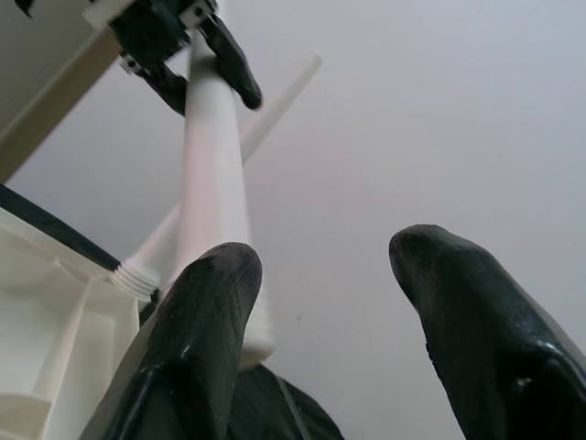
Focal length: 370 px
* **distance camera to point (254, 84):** 9.7 inches
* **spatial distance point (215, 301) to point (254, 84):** 8.1 inches
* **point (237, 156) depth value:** 7.7 inches
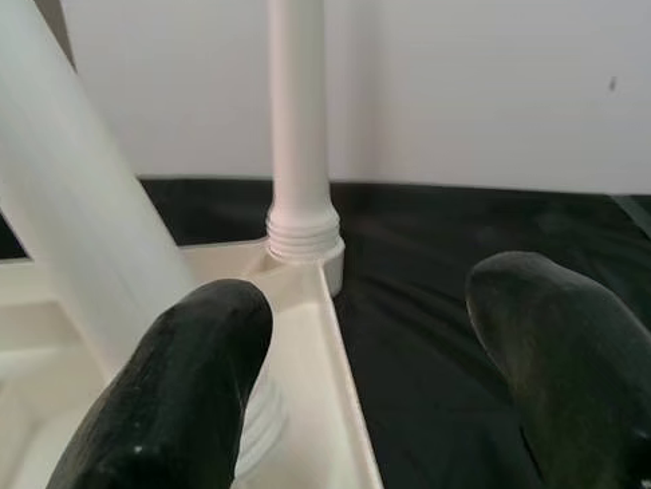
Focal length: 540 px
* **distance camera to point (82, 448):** 2.4 inches
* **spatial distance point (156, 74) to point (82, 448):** 18.2 inches
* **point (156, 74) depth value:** 18.7 inches
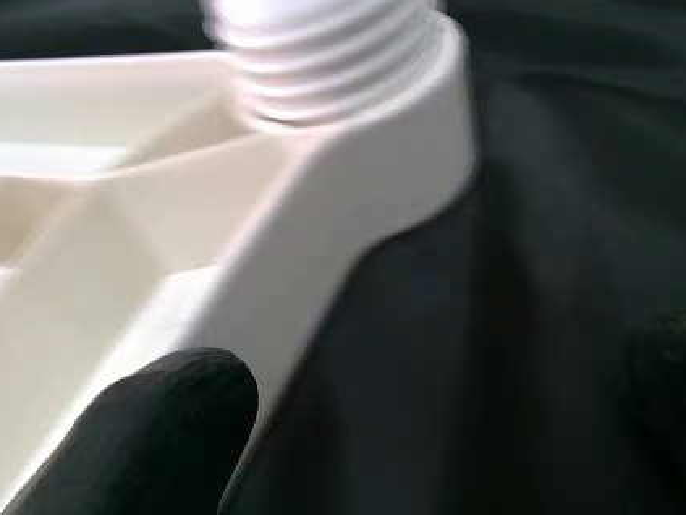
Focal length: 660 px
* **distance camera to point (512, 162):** 7.0 inches
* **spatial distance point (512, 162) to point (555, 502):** 4.1 inches
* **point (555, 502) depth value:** 3.9 inches
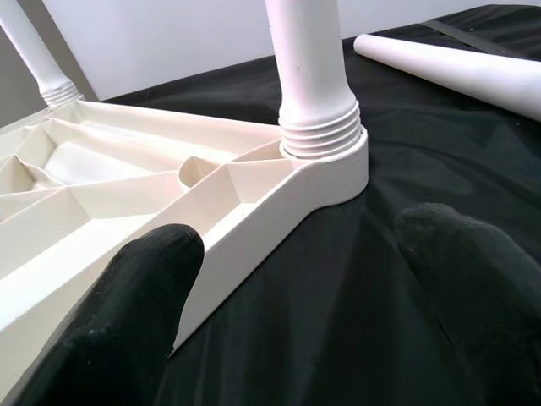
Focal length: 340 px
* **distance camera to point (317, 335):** 6.4 inches
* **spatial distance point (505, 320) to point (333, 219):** 6.5 inches
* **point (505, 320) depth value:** 2.4 inches
